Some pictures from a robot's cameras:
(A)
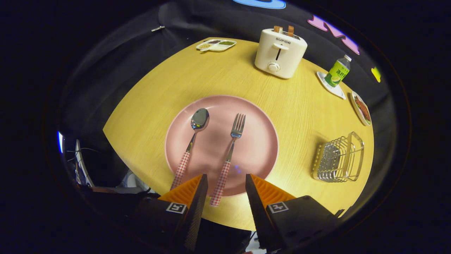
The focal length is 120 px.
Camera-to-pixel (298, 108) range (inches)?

9.9

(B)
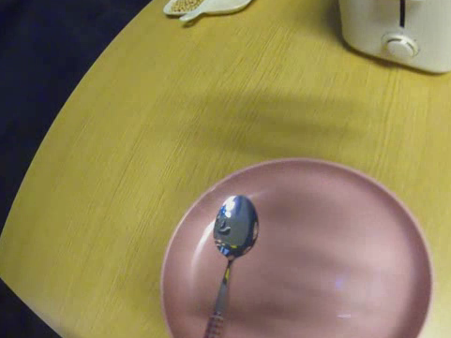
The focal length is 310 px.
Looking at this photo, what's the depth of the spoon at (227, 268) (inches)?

9.1

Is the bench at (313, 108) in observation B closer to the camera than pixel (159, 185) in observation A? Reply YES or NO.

NO

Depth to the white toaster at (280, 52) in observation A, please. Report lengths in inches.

7.8

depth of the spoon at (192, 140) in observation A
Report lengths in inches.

8.2

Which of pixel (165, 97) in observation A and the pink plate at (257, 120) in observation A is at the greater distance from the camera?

pixel (165, 97) in observation A

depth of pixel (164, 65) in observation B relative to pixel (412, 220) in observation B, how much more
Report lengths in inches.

8.1

